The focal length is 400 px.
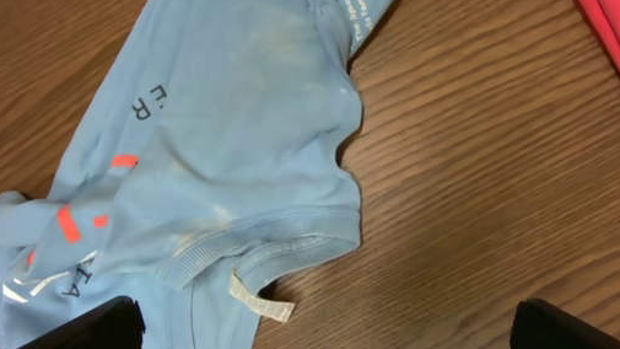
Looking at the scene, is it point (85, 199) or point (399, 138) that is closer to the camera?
point (399, 138)

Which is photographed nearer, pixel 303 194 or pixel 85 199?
pixel 303 194

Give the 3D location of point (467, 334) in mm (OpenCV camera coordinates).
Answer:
(100, 101, 247)

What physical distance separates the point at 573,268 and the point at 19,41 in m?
0.428

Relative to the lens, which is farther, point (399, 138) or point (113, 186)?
point (113, 186)

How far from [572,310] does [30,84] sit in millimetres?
412

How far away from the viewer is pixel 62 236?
0.919 ft

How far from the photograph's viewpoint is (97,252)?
28.8 cm

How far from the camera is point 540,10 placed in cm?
25.3

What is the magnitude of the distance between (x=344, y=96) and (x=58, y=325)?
25.9 cm

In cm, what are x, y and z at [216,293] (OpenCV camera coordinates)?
(-6.4, 8.1, 27.6)

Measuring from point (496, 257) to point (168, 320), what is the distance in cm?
22.4

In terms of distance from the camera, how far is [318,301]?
10.41 inches

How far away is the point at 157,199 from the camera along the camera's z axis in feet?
0.941

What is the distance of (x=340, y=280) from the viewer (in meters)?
0.263

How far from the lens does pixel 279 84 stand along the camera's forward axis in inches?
10.95

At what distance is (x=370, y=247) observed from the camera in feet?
0.857
